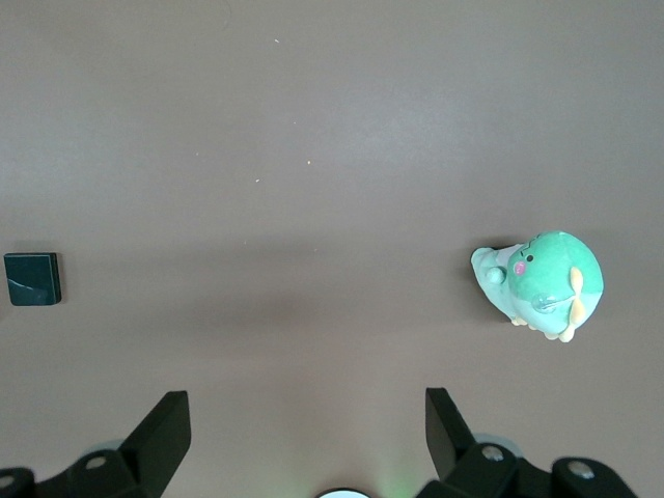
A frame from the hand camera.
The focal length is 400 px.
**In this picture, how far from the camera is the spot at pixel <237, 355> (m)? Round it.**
0.66 metres

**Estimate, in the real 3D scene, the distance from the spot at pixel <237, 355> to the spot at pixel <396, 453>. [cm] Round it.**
32 centimetres

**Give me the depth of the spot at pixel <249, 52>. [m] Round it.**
0.58 metres

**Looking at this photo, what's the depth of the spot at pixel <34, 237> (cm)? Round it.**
63 centimetres

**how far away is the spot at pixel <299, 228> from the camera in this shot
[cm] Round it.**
62 centimetres

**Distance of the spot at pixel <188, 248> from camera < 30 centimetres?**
No

